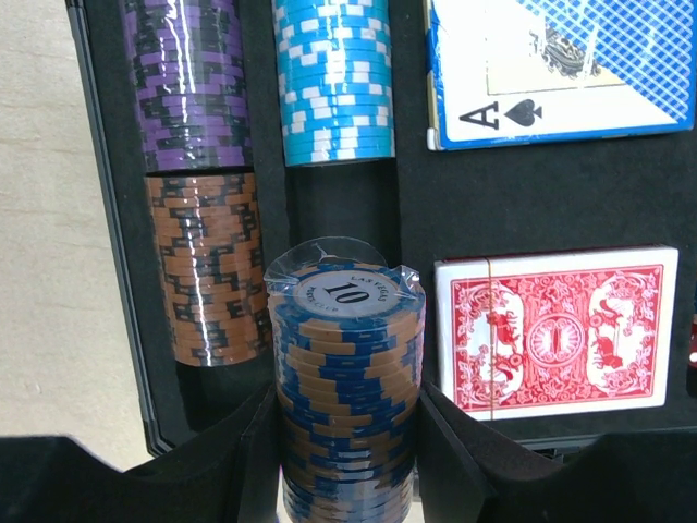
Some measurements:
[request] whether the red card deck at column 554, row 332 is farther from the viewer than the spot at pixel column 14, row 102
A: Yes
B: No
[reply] B
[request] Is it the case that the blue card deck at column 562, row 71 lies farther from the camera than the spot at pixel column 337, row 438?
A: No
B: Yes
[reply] B
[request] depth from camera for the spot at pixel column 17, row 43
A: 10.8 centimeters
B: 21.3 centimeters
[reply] B
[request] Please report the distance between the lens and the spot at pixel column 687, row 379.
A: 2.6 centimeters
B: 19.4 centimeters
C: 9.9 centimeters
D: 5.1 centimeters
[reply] B
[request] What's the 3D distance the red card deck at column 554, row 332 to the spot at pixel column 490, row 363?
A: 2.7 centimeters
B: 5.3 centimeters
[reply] A
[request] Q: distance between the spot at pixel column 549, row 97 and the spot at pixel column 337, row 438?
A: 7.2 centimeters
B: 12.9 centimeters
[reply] B
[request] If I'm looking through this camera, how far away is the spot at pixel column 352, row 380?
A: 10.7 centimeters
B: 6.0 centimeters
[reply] A
